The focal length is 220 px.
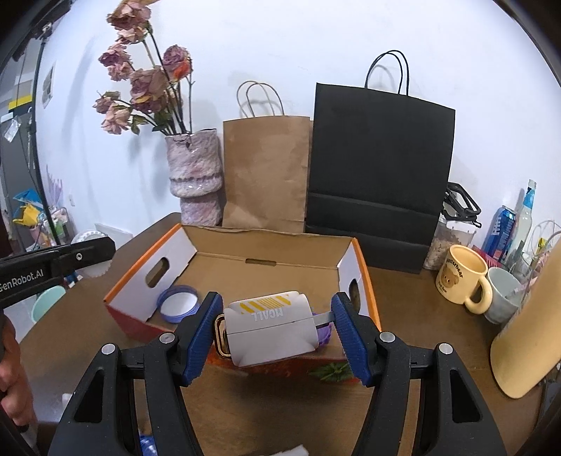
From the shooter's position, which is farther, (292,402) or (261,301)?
(292,402)

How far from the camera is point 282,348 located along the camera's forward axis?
0.087 meters

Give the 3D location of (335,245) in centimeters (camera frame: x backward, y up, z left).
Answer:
(-35.6, -1.3, -9.8)

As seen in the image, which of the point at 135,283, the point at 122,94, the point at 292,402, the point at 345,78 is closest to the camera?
the point at 292,402

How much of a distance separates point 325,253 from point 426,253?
203 millimetres

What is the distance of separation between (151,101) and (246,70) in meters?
0.226

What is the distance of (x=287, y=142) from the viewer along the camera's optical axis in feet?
1.267

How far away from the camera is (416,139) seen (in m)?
0.267

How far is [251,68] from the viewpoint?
373 mm

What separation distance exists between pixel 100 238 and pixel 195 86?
49.6 cm

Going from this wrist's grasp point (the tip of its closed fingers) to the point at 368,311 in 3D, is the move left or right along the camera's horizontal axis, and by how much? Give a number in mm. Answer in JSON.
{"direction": "right", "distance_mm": 101}

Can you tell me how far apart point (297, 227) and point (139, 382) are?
1.288ft

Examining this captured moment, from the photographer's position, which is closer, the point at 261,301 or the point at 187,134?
the point at 261,301

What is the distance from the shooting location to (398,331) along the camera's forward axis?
9.92 inches

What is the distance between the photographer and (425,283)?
1.094 ft

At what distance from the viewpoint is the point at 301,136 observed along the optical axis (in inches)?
14.86

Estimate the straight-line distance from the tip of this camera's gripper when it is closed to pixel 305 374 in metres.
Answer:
0.122

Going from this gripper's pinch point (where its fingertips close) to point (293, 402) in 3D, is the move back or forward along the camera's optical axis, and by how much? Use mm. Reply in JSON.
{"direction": "forward", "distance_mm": 50}

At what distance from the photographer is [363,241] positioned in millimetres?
376

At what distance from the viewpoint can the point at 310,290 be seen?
332 millimetres

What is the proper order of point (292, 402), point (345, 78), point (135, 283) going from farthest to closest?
1. point (345, 78)
2. point (135, 283)
3. point (292, 402)

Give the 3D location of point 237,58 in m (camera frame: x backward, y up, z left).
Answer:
(-0.365, 0.417, 0.092)

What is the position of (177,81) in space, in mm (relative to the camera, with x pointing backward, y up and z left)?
(-226, 228, 146)

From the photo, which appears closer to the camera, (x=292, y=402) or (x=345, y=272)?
(x=292, y=402)

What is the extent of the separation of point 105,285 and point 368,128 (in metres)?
0.553

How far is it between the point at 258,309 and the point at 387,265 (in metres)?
0.359

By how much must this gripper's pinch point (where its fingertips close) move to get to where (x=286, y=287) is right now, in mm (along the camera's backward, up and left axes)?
(-211, -42, -13)
